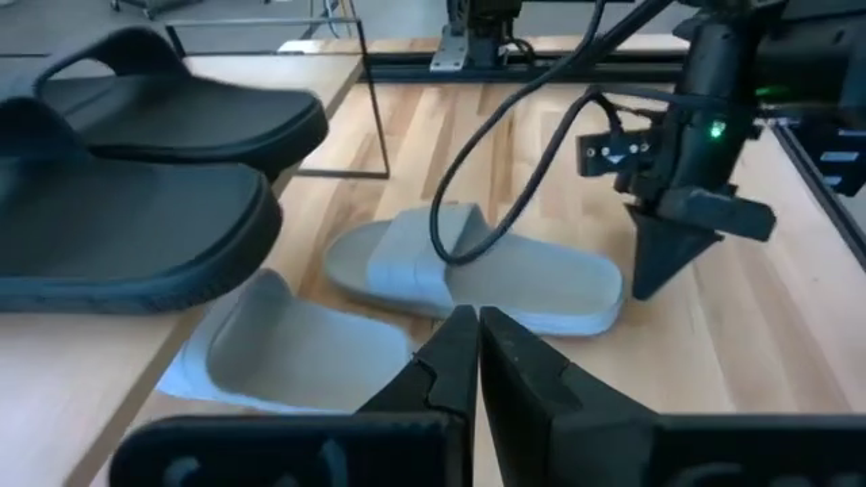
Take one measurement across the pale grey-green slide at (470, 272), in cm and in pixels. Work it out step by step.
Real size ≈ 27.1 cm
Edge pixels: (336, 239), (618, 310)
Size in pixels = sqrt((618 - 336)^2 + (310 - 239)^2) = 291 px
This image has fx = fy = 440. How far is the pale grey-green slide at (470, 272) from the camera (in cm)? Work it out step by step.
Depth = focal length * real size / size in pixels = 440 * 27.1 / 291 = 41.0 cm
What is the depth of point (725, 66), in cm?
27.0
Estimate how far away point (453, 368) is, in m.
0.071
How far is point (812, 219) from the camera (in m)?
0.445
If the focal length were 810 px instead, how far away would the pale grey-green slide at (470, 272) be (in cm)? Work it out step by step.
Depth = focal length * real size / size in pixels = 810 * 27.1 / 291 = 75.4 cm
